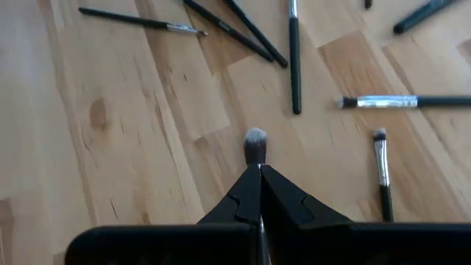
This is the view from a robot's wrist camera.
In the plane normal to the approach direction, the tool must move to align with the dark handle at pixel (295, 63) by 3.4 cm right and 4.1 cm up.
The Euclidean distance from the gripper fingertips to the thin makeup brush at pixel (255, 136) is 7.4 cm.
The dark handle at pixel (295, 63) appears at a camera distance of 19.0 cm.
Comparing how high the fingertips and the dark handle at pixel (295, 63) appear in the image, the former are lower.
